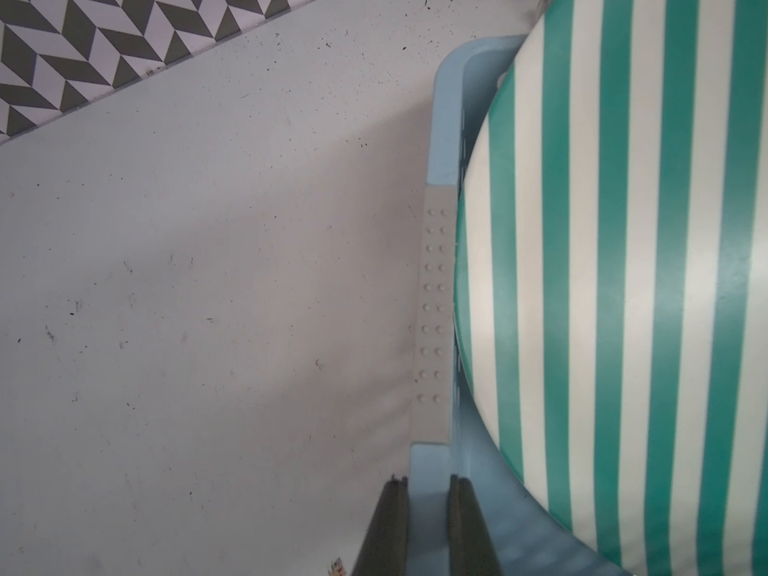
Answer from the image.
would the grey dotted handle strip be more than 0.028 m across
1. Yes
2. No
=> 2
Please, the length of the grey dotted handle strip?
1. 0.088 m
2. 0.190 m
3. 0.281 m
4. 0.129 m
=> 1
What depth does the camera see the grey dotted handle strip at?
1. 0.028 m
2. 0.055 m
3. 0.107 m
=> 3
